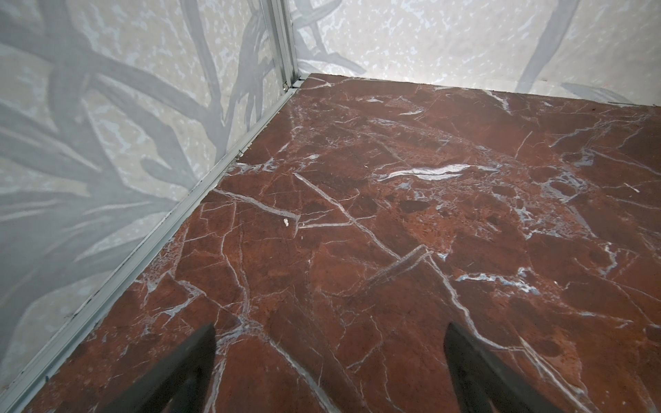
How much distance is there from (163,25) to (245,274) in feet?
0.868

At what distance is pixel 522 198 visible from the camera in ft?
0.710

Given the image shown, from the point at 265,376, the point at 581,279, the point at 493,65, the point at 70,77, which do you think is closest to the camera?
the point at 265,376

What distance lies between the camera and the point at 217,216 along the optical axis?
22.9 cm

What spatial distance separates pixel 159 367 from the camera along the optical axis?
0.070 m

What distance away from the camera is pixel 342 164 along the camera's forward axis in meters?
0.262

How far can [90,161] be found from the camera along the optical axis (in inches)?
8.55

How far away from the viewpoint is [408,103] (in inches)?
12.97

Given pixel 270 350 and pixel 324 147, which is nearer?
pixel 270 350

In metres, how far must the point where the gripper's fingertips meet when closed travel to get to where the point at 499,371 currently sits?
0.057

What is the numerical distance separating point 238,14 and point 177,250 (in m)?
0.318

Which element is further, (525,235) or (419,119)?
(419,119)

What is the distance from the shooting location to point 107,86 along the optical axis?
0.217 m

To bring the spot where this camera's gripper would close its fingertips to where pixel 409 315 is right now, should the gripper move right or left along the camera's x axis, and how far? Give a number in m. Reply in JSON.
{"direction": "right", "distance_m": 0.057}

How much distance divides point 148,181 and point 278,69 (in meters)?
0.289

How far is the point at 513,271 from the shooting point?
0.578 feet

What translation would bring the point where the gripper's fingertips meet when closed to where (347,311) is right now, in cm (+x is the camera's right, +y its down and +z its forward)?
(1.4, 2.1, 7.3)

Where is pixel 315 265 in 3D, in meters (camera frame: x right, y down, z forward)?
(-0.011, 0.046, 0.190)

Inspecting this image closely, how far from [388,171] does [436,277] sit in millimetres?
114

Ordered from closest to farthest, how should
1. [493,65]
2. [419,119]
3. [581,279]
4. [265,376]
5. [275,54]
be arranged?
[265,376] < [581,279] < [419,119] < [493,65] < [275,54]

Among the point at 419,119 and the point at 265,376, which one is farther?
the point at 419,119

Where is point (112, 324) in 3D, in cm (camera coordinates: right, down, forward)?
(-16.2, 8.3, 17.3)

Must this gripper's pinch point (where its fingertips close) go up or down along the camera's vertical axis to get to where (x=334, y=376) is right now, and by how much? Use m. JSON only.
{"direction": "down", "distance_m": 0.049}

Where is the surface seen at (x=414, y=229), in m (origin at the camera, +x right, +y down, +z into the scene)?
(0.075, 0.019, 0.205)

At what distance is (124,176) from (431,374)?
323 millimetres

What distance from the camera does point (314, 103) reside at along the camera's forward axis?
0.347 m

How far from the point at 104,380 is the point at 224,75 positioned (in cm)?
33.7
